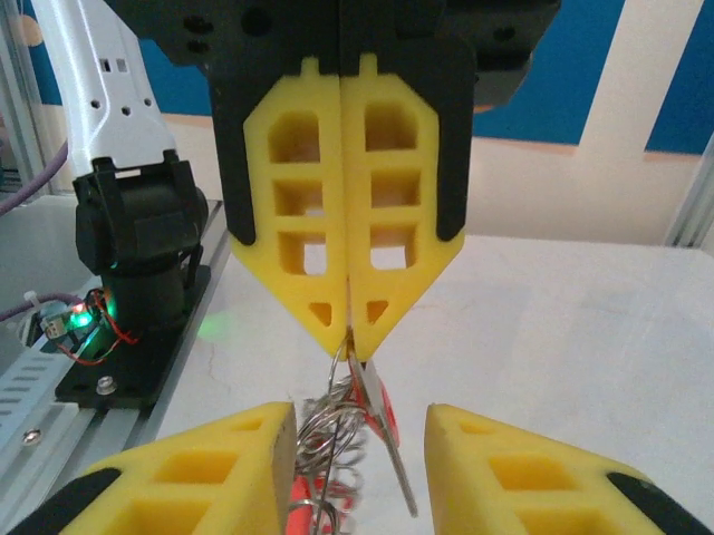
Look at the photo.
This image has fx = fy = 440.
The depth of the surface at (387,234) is 9.6 cm.
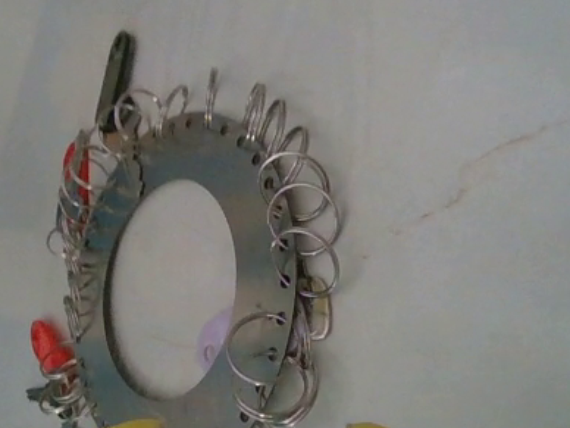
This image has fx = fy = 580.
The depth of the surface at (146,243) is 24.1 cm.
